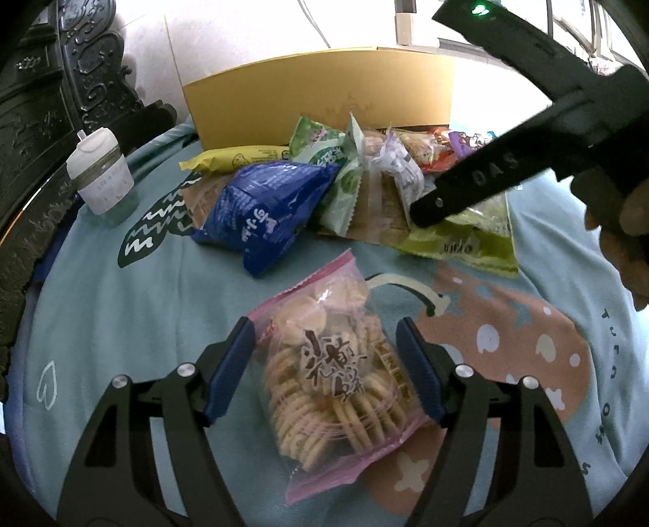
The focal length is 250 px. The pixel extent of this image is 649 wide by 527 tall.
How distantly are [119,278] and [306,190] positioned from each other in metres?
0.19

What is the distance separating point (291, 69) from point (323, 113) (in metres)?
0.06

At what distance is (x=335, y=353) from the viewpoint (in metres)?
0.10

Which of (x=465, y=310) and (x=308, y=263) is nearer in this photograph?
(x=465, y=310)

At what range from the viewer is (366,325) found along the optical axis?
0.11 m

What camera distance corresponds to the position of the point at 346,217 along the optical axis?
157mm

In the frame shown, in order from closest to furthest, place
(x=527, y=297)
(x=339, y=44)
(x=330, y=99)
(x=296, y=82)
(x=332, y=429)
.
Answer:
(x=332, y=429)
(x=527, y=297)
(x=296, y=82)
(x=330, y=99)
(x=339, y=44)

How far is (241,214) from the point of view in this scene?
139 millimetres

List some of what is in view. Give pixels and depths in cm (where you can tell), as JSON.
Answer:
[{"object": "white cup", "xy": [101, 174]}, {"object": "pink cookie bag", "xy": [336, 377], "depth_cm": 9.3}, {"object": "blue cloth", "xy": [121, 307], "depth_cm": 15.1}]

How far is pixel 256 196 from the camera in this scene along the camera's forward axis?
0.14 m

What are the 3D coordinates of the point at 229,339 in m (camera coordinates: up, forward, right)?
(-0.032, 0.091, -0.038)

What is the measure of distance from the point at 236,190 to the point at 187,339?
0.322ft

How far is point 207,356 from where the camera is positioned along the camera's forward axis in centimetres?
8.0

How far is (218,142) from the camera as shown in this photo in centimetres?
23.4

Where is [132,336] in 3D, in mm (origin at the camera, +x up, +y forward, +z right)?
(-56, 134, -138)

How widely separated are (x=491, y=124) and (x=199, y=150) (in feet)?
1.67

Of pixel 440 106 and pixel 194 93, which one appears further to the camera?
pixel 440 106

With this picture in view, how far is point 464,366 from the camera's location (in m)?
0.07
